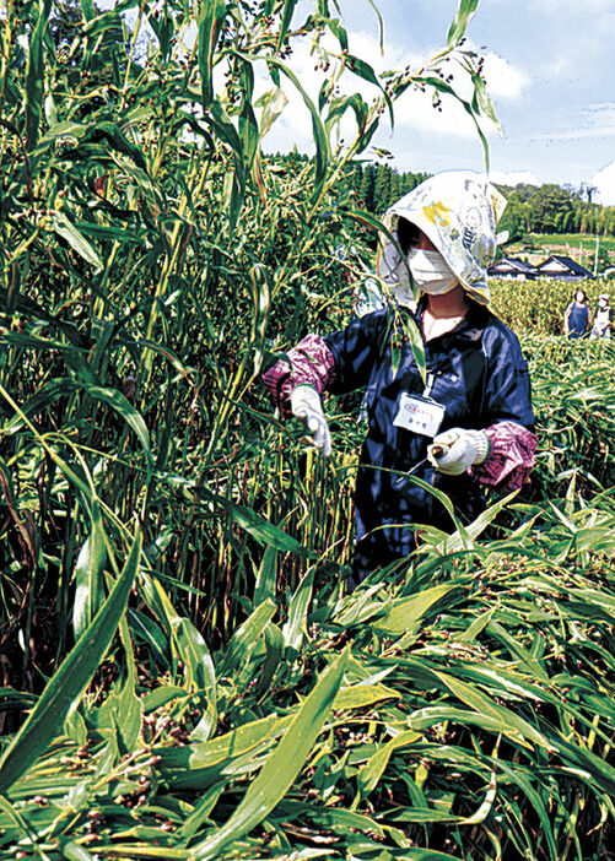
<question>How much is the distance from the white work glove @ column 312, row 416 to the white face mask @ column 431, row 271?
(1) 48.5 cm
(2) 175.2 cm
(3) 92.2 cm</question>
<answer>1</answer>
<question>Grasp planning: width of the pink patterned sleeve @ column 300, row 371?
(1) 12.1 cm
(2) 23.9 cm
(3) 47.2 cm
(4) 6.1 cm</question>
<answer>1</answer>
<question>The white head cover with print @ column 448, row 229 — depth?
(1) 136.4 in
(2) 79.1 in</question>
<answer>2</answer>
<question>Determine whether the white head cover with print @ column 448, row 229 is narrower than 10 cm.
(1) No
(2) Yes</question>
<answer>1</answer>
